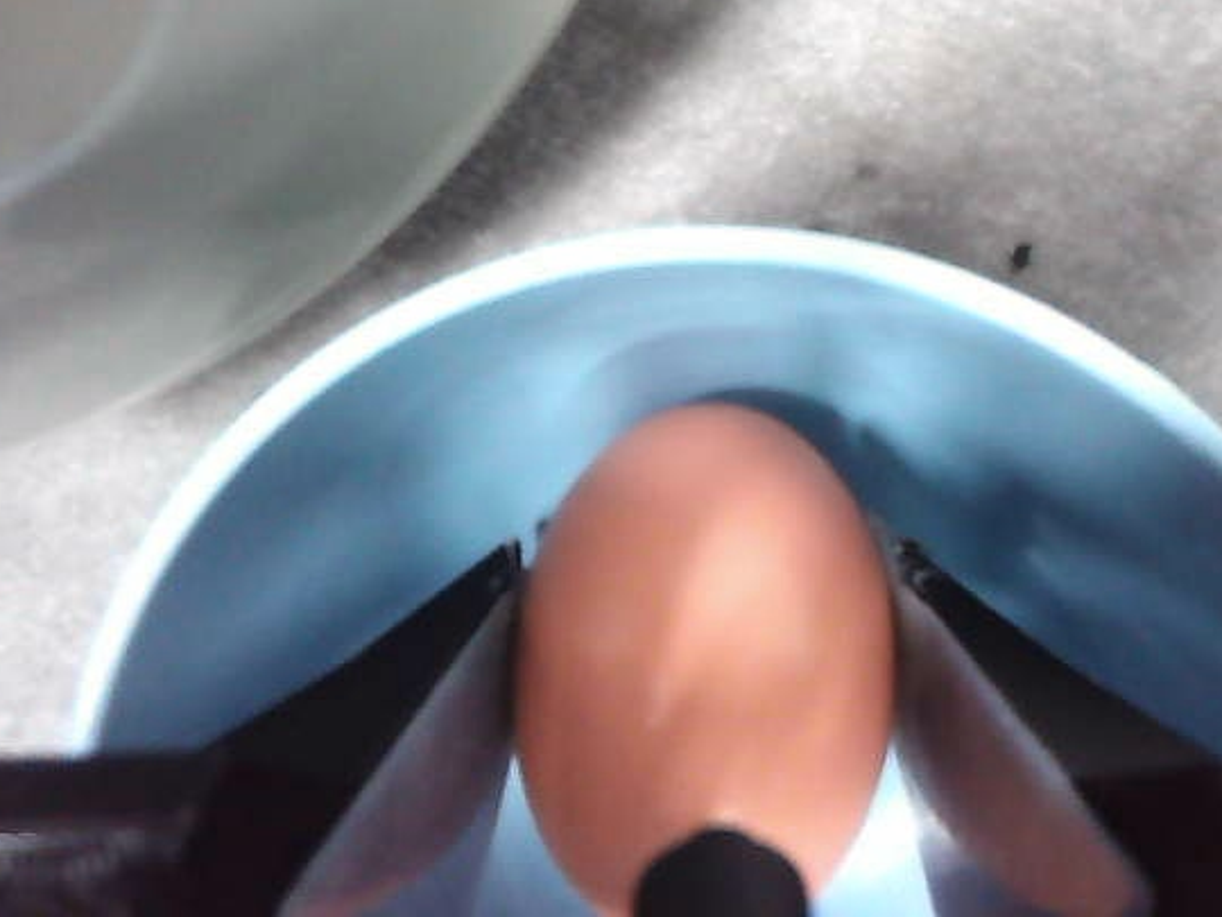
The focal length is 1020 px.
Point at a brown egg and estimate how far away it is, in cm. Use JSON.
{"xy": [704, 644], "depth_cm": 9.6}
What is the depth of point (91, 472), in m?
0.156
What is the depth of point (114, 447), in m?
0.156
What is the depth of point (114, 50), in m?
0.150
